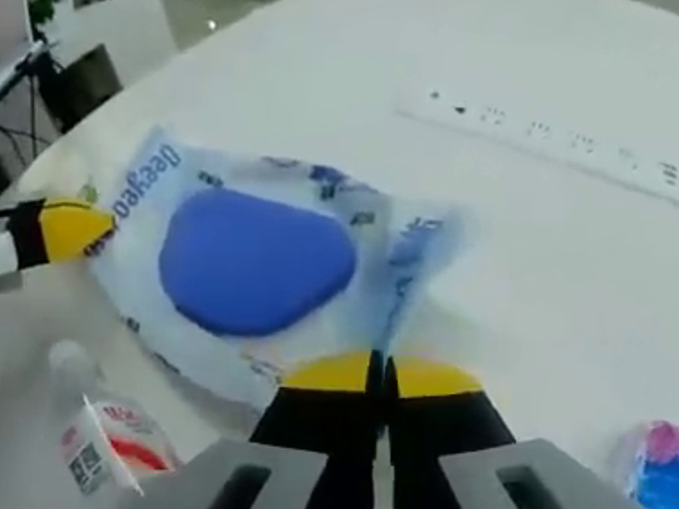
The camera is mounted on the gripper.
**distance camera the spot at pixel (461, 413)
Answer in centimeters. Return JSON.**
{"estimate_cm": 8.2}

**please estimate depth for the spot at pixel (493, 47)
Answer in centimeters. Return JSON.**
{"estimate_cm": 37.5}

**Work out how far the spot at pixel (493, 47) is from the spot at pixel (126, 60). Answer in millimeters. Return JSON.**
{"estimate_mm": 1838}

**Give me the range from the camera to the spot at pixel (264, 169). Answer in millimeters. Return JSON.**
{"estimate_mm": 207}

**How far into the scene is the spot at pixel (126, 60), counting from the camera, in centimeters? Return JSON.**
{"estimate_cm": 150.6}

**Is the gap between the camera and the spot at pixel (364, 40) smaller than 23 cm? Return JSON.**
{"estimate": false}

